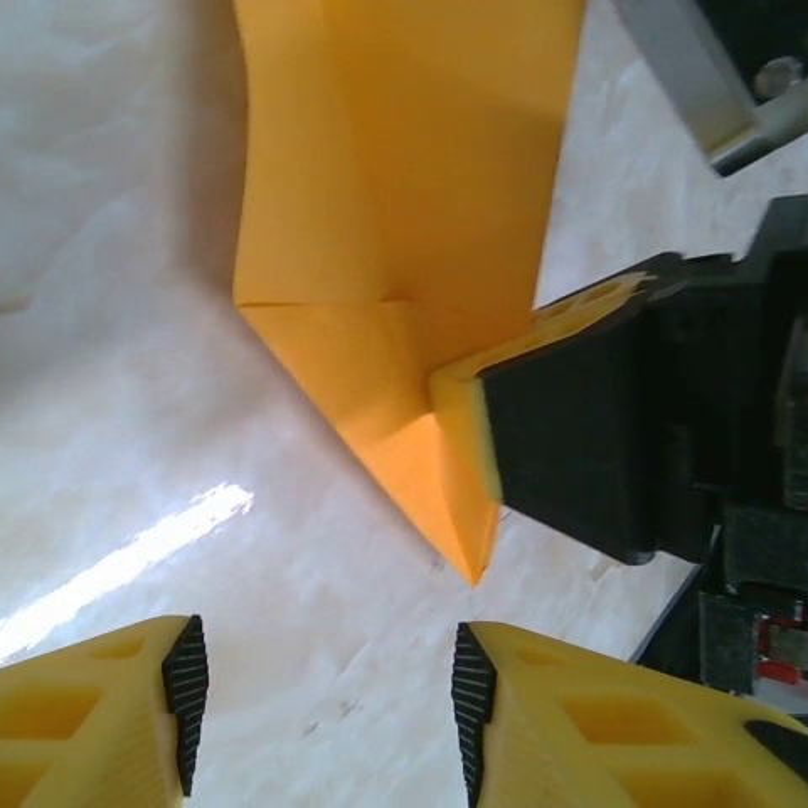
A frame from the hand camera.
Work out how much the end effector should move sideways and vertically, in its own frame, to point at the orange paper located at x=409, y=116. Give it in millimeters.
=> To line the gripper up with the orange paper located at x=409, y=116 in its own frame, it should move 19 millimeters to the right and 66 millimeters up.
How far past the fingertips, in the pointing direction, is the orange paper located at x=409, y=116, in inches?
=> About 4.1 inches along the axis.
